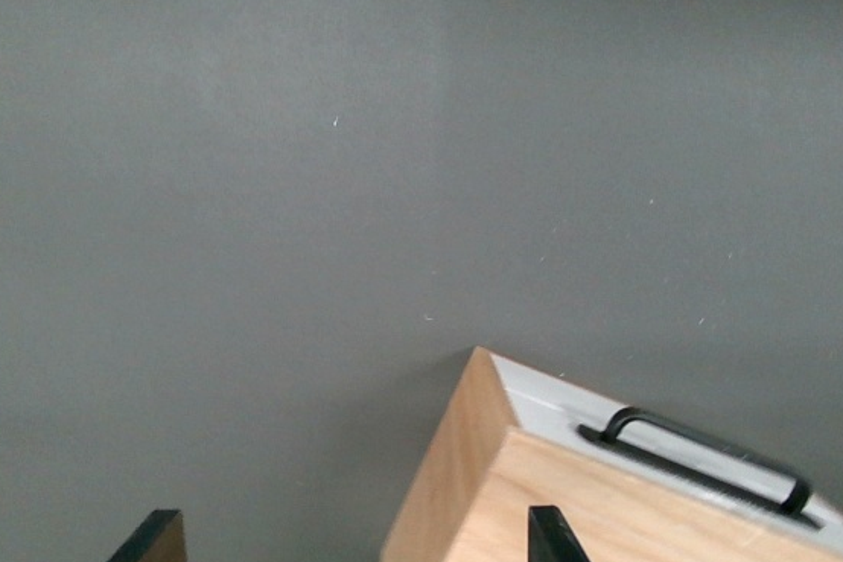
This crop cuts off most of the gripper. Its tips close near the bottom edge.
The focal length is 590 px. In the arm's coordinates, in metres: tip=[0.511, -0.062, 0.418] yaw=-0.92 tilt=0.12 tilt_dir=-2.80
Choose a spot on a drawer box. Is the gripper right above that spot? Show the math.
Drawer box: at (498, 546)
Going straight down, the gripper lands at: (401, 299)
Gap right in the picture ≈ 0.070 m
Gap up in the picture ≈ -0.140 m
Picture right, in the arm's axes = (cos(yaw), sin(yaw)) = (cos(-0.92), sin(-0.92)) = (0.606, -0.796)
Picture up, in the arm's axes = (-sin(yaw), cos(yaw)) = (0.796, 0.606)
Move = gap right × picture right + gap up × picture up = 0.070 × (0.606, -0.796) + (-0.140) × (0.796, 0.606) = (-0.069, -0.141) m
Goal = tip + move = (0.511, -0.062) + (-0.069, -0.141) = (0.442, -0.203) m
Distance to move = √((-0.069)² + (-0.141)²) = 0.157 m
Lined up (within 0.02 m)? 0.157 ≥ 0.02, so no
